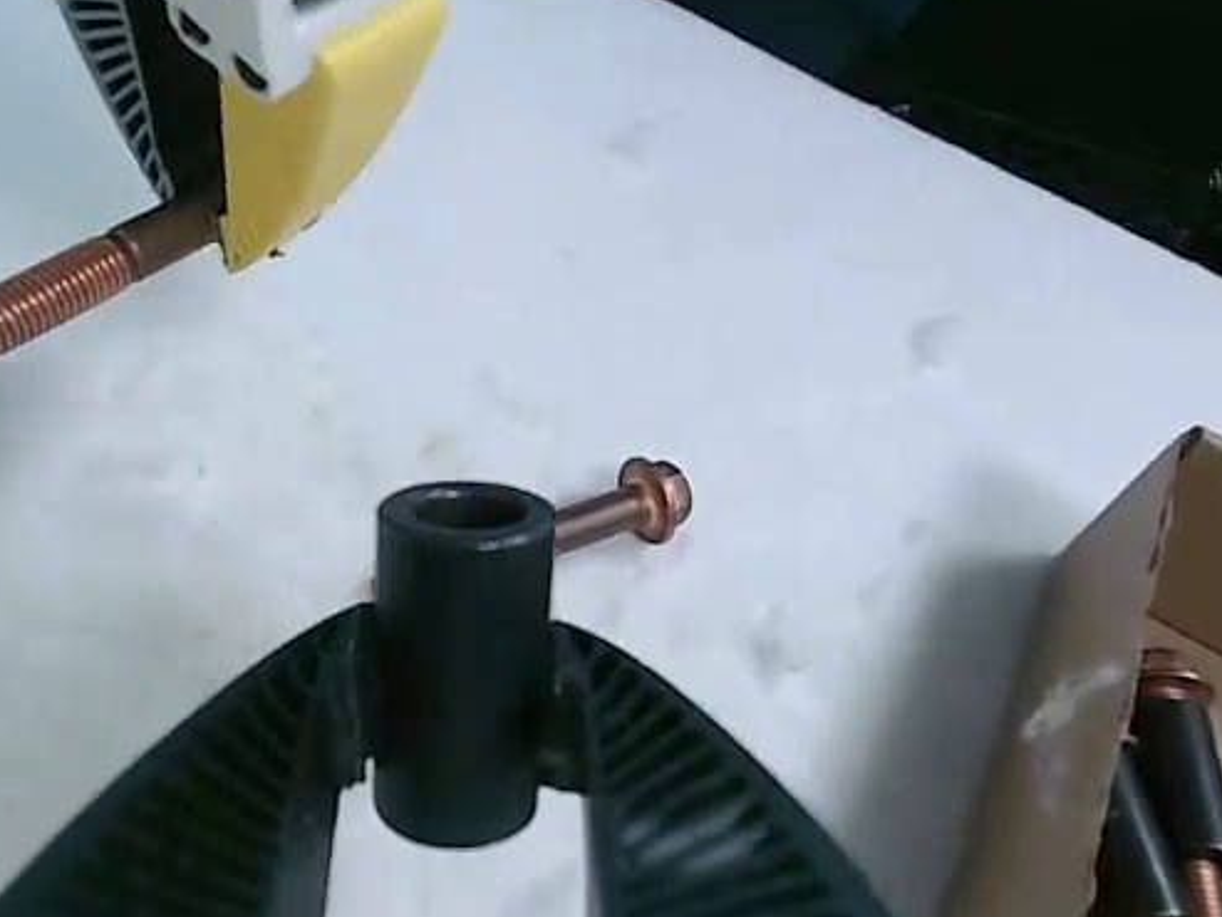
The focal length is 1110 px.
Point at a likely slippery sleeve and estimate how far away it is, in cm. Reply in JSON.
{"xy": [459, 677], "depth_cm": 12.9}
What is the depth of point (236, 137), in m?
0.164
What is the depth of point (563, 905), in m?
0.199
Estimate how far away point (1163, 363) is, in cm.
34.9
